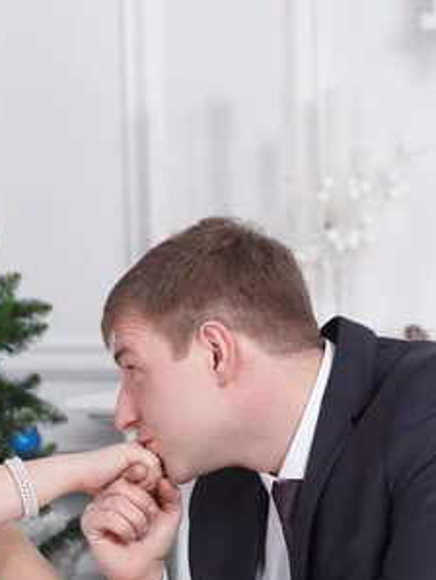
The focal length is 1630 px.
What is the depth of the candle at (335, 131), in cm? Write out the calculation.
Edges: (335, 88), (335, 176)
Real size ≈ 21.1 cm
Size in the image = 176 - 88 = 88 px
Depth = focal length · real size / size in the image = 1630 · 21.1 / 88 = 390.8 cm
